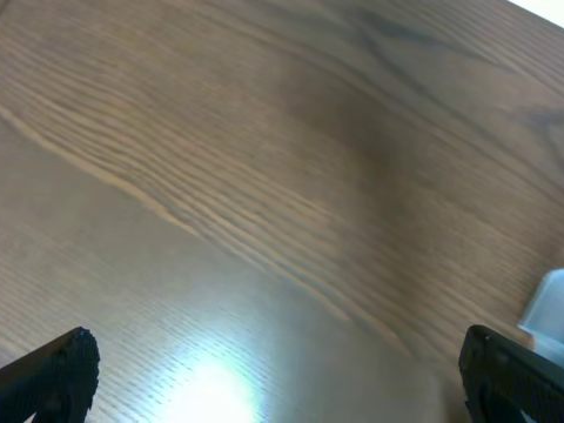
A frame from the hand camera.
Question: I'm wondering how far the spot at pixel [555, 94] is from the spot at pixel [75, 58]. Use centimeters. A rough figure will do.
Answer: Around 47 centimeters.

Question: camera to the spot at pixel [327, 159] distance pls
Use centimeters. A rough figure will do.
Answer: Around 36 centimeters.

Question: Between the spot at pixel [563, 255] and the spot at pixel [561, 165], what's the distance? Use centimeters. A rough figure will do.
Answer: Around 9 centimeters.

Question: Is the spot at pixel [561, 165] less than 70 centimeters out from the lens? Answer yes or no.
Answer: Yes.

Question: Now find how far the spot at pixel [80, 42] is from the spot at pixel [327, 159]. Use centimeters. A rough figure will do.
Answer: Around 27 centimeters.

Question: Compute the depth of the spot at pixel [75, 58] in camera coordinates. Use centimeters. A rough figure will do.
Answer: Around 37 centimeters.

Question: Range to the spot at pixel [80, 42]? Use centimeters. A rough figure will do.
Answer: Around 38 centimeters.

